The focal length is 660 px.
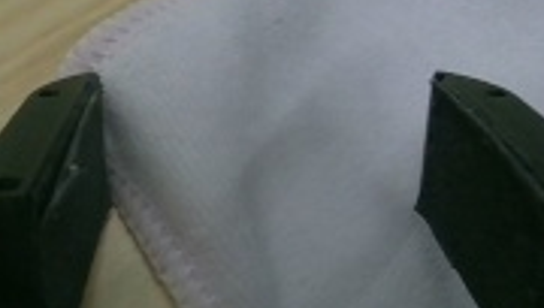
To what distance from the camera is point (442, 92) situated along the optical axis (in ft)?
0.307

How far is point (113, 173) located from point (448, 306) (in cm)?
5.3

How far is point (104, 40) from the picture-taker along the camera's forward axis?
116 millimetres

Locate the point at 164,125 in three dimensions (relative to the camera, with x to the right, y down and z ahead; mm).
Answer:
(-16, -4, 97)

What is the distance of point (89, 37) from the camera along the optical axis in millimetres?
121

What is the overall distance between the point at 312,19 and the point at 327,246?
0.142 ft

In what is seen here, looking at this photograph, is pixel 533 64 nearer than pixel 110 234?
No

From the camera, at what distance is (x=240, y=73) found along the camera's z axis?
0.105 metres

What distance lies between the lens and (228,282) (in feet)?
0.307

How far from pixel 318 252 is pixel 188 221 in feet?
0.065

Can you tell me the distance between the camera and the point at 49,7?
121 millimetres

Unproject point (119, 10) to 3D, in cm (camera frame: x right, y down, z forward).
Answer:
(-3.0, -2.8, 12.5)

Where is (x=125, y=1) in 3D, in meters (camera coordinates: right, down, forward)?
(-0.029, -0.030, 0.126)

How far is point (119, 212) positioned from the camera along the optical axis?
0.097 meters

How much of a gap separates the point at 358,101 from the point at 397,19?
0.084 ft

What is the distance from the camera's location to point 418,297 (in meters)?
0.101

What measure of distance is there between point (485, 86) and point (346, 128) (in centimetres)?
2.3

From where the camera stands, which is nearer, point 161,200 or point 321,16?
point 161,200

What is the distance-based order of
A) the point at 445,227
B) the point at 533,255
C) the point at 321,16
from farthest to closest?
the point at 321,16 → the point at 445,227 → the point at 533,255

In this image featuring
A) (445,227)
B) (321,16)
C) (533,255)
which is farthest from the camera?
(321,16)

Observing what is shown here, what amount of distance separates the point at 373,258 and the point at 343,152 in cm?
1.7

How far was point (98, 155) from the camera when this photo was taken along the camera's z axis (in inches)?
3.62

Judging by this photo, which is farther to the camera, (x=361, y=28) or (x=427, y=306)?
(x=361, y=28)
